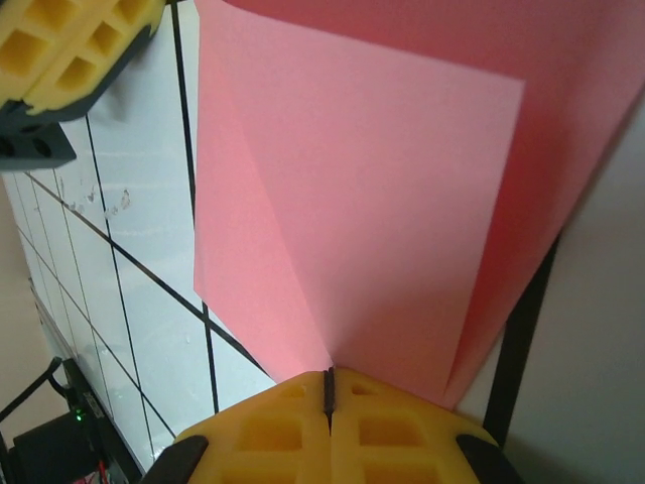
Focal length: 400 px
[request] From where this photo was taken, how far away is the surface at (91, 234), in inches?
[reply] Approx. 9.2 inches
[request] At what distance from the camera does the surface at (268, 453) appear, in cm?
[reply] Approx. 5.9 centimeters
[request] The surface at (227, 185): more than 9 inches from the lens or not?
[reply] Nope
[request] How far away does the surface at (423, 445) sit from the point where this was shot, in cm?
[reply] Approx. 6.4 centimeters
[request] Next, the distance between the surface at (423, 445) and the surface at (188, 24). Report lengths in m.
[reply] Approx. 0.110 meters
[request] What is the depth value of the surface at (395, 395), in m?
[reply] Approx. 0.076 meters
